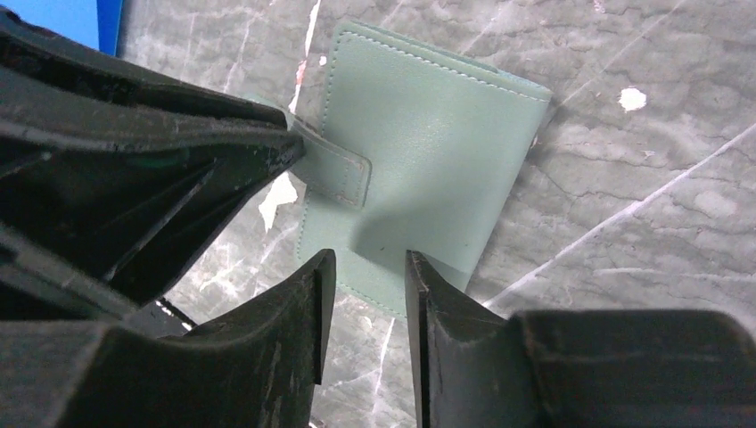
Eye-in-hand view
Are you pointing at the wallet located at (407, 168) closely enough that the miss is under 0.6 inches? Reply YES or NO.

NO.

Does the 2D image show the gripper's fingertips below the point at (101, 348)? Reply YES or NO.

NO.

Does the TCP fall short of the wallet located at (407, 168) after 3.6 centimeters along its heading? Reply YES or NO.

NO.

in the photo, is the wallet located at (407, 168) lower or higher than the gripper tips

Higher.

